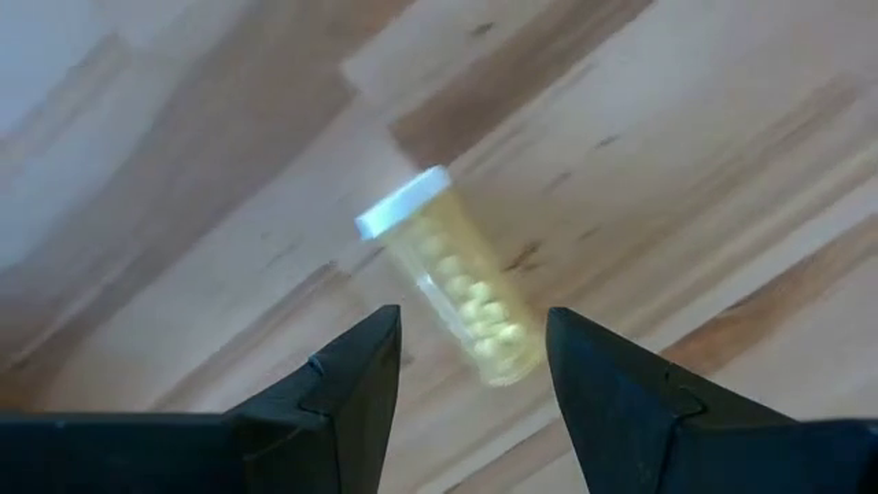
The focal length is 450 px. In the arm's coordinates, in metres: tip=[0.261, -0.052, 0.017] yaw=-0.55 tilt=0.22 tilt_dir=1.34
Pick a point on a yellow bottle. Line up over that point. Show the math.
Yellow bottle: at (460, 297)
Spot straight below the gripper: (481, 293)
Error right in the picture ≈ -0.008 m
Error up in the picture ≈ -0.001 m
Picture right, in the arm's axes = (cos(yaw), sin(yaw)) = (cos(-0.55), sin(-0.55)) = (0.853, -0.523)
Picture up, in the arm's axes = (-sin(yaw), cos(yaw)) = (0.523, 0.853)
Move = error right × picture right + error up × picture up = -0.008 × (0.853, -0.523) + (-0.001) × (0.523, 0.853) = (-0.007, 0.003) m
New position = tip + move = (0.261, -0.052) + (-0.007, 0.003) = (0.254, -0.049) m
Length of the move = √((-0.007)² + 0.003²) = 0.008 m
Lined up before moving (within 0.02 m)? 0.008 < 0.02, so yes
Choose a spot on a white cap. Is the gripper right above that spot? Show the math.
White cap: at (402, 203)
Spot straight below the gripper: (481, 293)
Error right in the picture ≈ -0.026 m
Error up in the picture ≈ 0.030 m
Picture right, in the arm's axes = (cos(yaw), sin(yaw)) = (cos(-0.55), sin(-0.55)) = (0.853, -0.523)
Picture up, in the arm's axes = (-sin(yaw), cos(yaw)) = (0.523, 0.853)
Move = error right × picture right + error up × picture up = -0.026 × (0.853, -0.523) + 0.030 × (0.523, 0.853) = (-0.006, 0.039) m
New position = tip + move = (0.261, -0.052) + (-0.006, 0.039) = (0.255, -0.013) m
Length of the move = √((-0.006)² + 0.039²) = 0.039 m
Lined up (within 0.02 m)? 0.039 ≥ 0.02, so no
